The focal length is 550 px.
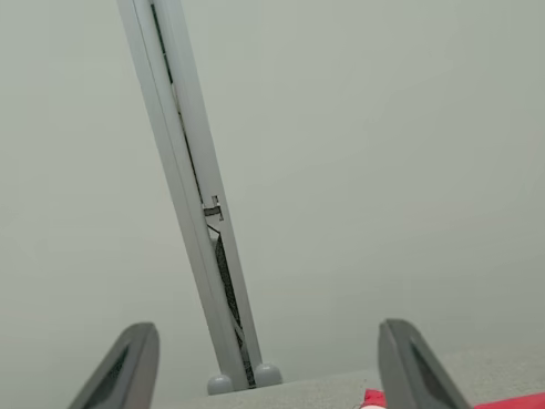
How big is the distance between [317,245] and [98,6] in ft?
1.346

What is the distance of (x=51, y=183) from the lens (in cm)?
73.7

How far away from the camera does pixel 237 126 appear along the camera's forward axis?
738 millimetres

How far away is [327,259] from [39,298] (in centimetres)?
41.5

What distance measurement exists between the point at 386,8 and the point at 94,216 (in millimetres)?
459

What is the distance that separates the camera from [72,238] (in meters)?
0.751

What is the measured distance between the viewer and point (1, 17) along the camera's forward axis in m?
0.702

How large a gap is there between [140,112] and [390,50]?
1.070 feet

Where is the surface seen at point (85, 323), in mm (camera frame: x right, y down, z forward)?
(-273, 171, 772)

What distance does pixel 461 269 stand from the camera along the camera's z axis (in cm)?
77.4

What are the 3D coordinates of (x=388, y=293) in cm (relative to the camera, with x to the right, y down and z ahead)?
(16.5, 12.8, 78.1)

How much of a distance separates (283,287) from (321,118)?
0.781ft

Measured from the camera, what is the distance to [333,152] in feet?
2.442

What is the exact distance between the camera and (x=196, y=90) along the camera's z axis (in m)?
0.728

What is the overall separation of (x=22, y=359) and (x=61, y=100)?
379 mm

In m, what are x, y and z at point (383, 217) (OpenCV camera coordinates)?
(0.151, 0.020, 0.760)

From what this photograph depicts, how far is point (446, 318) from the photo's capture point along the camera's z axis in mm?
789

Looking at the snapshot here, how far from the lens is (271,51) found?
0.722m
